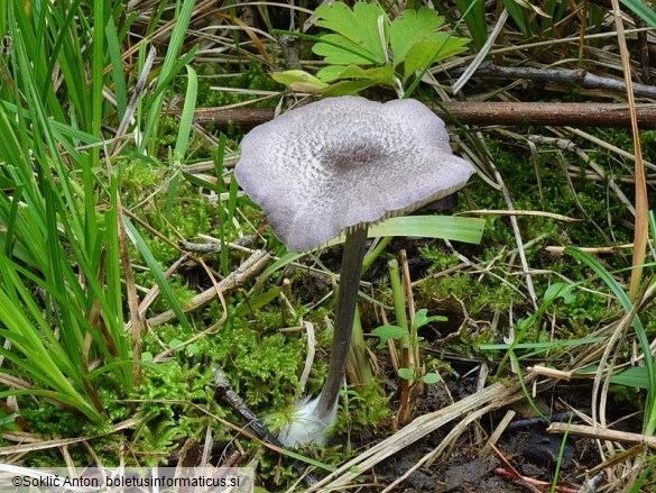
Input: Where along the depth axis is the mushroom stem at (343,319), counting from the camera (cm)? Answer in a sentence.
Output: The mushroom stem at (343,319) sits 21.6 centimetres from the camera.
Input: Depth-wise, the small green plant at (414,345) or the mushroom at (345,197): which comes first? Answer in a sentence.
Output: Checking the small green plant at (414,345) against the mushroom at (345,197), the one with less depth is the mushroom.
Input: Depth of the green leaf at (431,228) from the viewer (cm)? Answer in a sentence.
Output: Looking through the camera, the green leaf at (431,228) is about 23.8 centimetres away.
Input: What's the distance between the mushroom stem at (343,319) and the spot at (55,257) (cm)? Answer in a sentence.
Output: In the real scene, the mushroom stem at (343,319) and the spot at (55,257) are separated by 5.6 centimetres, point to point.
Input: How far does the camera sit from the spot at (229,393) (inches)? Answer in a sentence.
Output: Relative to the camera, the spot at (229,393) sits at a depth of 8.9 inches.
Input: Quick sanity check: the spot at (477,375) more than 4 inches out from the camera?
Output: Yes.
